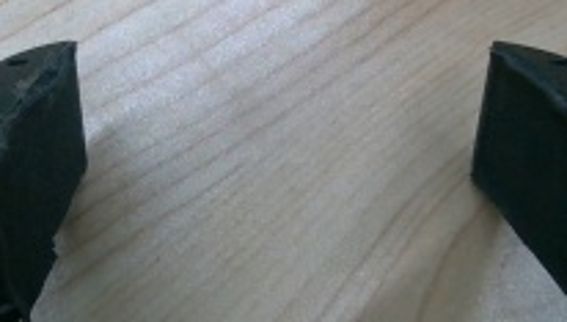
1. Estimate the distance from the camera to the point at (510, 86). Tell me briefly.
The camera is 88mm from the point at (510, 86).
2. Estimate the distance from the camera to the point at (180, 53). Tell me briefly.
The camera is 110mm from the point at (180, 53).
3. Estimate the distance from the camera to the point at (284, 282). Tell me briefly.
The camera is 98mm from the point at (284, 282).
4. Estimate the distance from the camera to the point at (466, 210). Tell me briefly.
The camera is 104mm from the point at (466, 210).
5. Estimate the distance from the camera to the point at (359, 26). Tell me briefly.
The camera is 114mm from the point at (359, 26).
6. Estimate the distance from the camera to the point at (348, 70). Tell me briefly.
The camera is 111mm from the point at (348, 70).
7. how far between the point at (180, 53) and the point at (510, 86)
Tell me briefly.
Best guess: 57mm.
